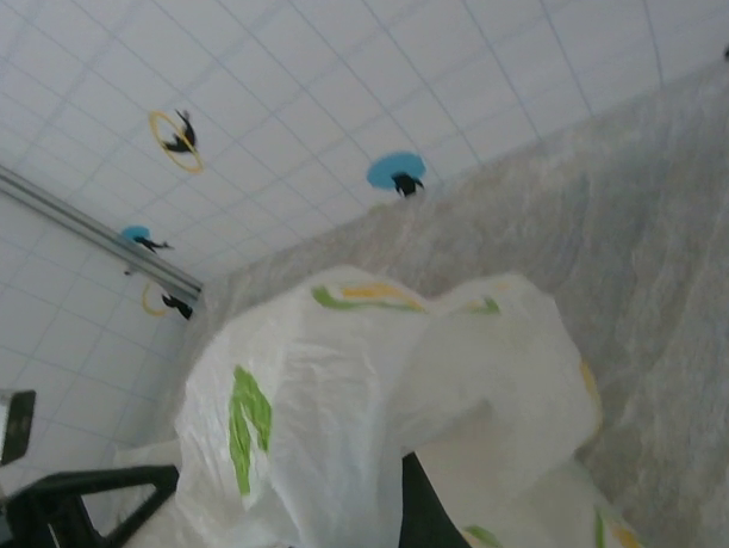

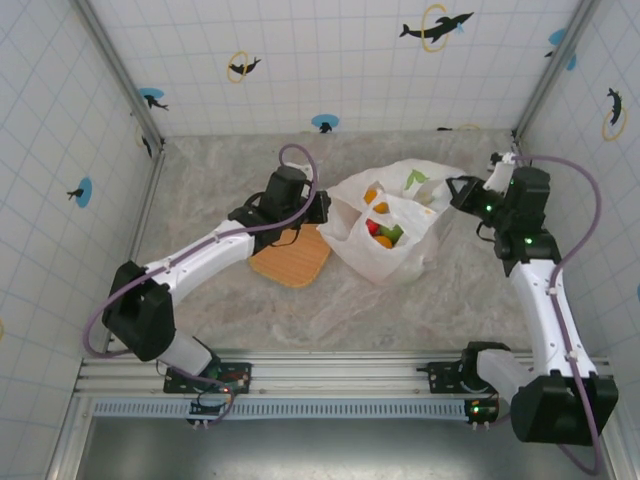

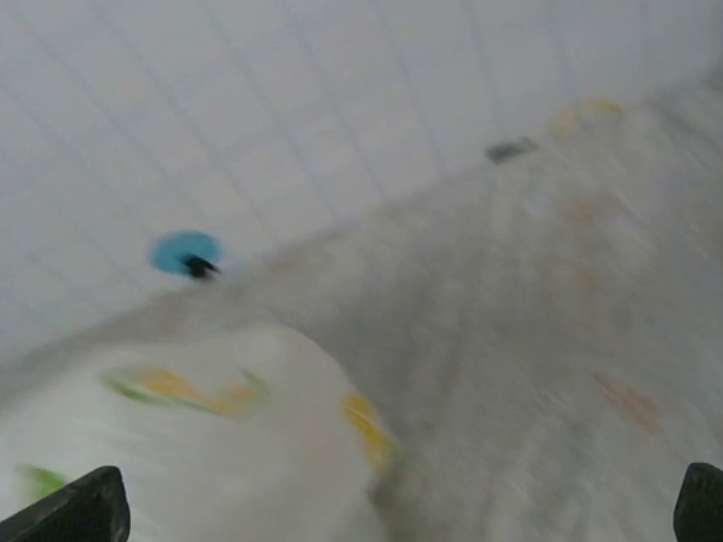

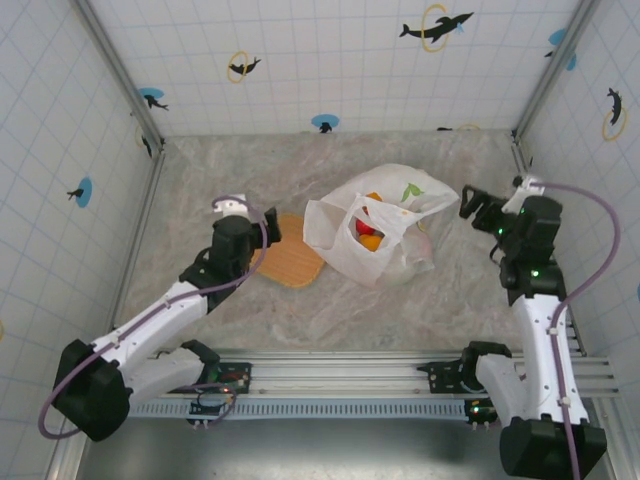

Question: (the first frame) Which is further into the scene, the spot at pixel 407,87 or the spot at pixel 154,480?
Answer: the spot at pixel 407,87

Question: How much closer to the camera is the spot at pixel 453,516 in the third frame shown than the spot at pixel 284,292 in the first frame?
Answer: 0.377 m

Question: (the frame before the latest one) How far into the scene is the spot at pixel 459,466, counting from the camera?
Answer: about 0.372 m

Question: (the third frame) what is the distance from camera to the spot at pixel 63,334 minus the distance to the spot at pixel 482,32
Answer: about 0.242 m

